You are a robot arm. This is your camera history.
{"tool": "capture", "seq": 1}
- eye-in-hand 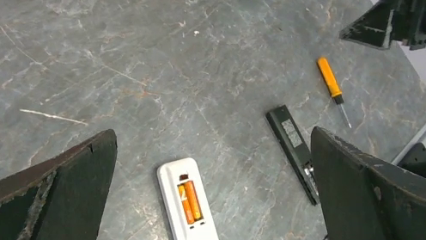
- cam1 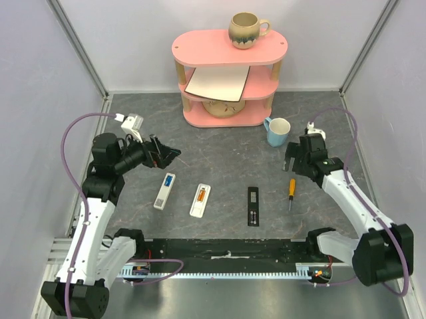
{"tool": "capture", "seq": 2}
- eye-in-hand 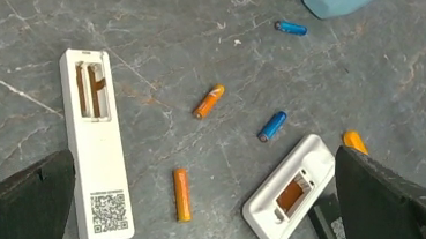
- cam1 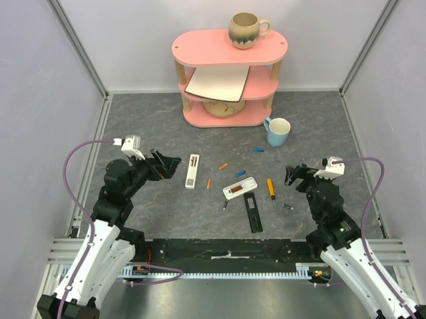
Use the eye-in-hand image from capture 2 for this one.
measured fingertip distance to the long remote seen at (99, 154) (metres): 0.20
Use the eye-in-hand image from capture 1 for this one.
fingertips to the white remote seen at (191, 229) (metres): 0.26
